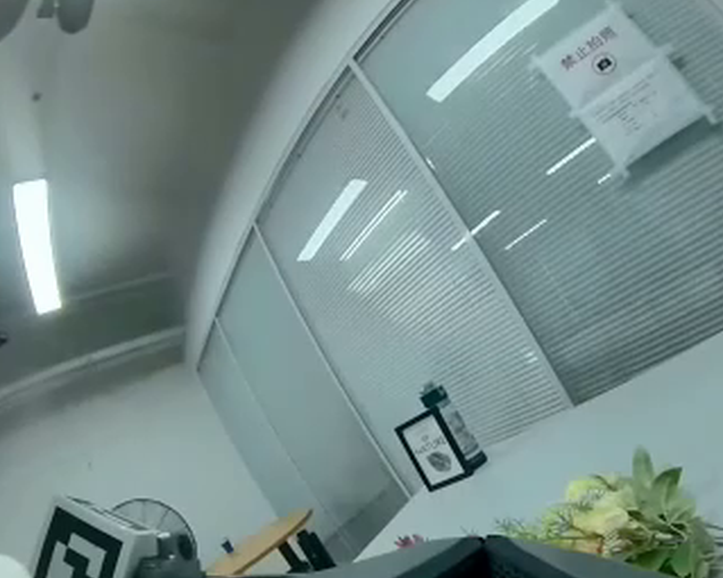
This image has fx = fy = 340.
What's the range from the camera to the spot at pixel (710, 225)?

63.7 cm

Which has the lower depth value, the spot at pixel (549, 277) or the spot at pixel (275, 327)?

The spot at pixel (549, 277)

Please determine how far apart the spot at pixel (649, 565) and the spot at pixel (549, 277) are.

101.4 cm

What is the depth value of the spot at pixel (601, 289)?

88.8 cm

